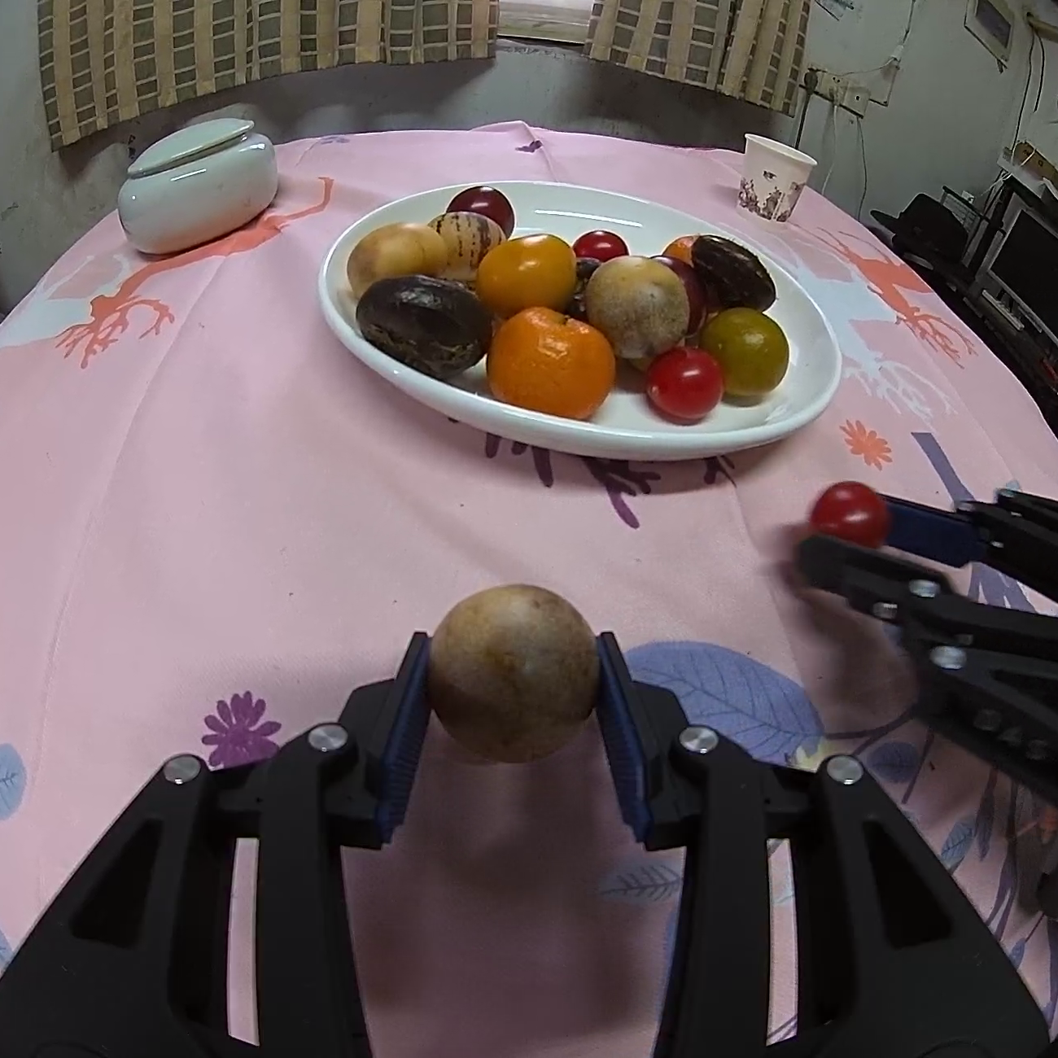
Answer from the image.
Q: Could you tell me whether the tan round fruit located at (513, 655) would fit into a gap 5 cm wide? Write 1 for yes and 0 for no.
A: 1
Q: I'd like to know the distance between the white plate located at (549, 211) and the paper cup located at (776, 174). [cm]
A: approx 24.1 cm
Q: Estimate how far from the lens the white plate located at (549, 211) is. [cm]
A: I'd say 28.5 cm.
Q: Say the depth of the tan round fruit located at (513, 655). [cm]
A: The camera is 9.7 cm from the tan round fruit located at (513, 655).
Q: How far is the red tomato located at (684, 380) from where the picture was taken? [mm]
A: Roughly 173 mm.
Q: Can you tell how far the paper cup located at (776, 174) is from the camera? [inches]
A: Close to 12.8 in.
